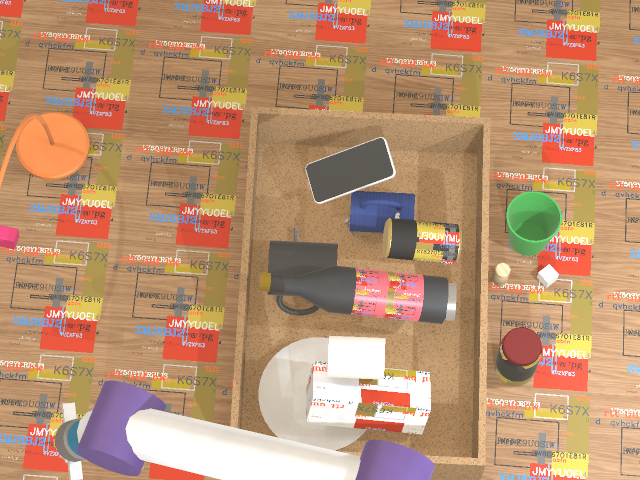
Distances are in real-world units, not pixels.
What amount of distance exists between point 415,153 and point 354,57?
0.21m

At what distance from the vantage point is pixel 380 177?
320.3 centimetres

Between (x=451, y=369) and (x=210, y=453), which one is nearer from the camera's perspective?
(x=210, y=453)

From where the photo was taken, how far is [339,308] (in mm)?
3078

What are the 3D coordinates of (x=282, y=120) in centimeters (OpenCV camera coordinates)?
(-6.3, -20.1, 324.3)

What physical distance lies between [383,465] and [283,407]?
0.71m

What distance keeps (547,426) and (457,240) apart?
1.106 feet

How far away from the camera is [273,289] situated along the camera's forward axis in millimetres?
3080

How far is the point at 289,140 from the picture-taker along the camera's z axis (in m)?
3.31

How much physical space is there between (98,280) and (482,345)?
65.8 centimetres

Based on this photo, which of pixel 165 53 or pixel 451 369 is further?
pixel 165 53

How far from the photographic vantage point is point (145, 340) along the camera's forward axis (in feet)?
10.48

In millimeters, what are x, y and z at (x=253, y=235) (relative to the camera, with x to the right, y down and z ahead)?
(-113, -8, 3264)

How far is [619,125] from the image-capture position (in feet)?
11.00

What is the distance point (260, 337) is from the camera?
3.19m

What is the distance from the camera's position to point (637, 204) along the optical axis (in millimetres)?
3297

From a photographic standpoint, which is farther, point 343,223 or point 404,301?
point 343,223
